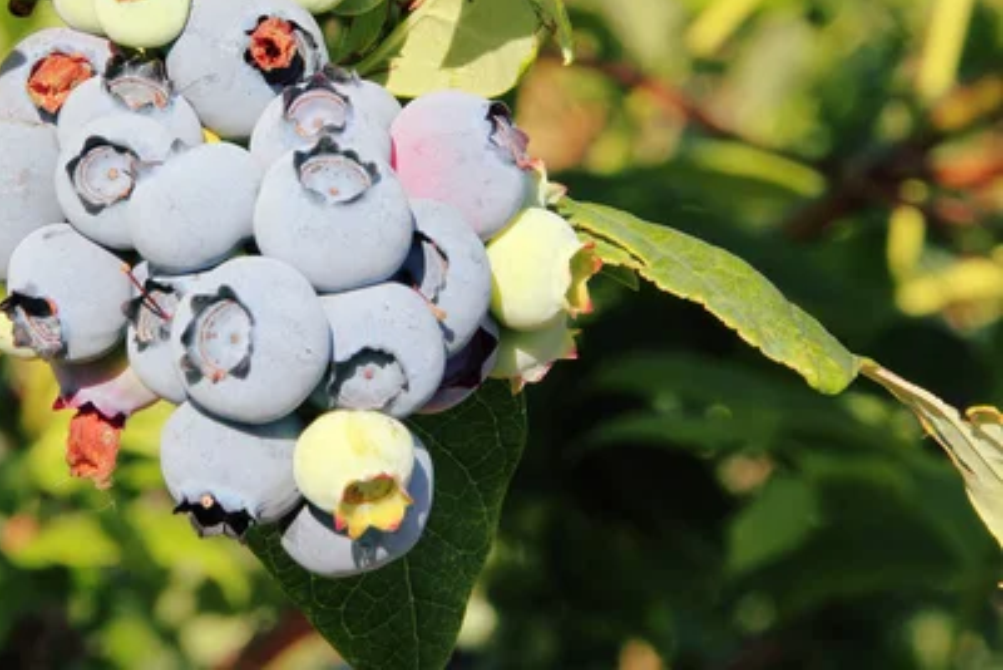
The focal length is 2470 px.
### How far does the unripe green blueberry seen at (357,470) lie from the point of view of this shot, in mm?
228 millimetres.

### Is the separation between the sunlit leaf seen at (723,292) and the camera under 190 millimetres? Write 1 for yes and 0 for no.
0

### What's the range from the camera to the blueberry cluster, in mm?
234 millimetres.

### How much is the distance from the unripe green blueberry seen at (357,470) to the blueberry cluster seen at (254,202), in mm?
27 millimetres.

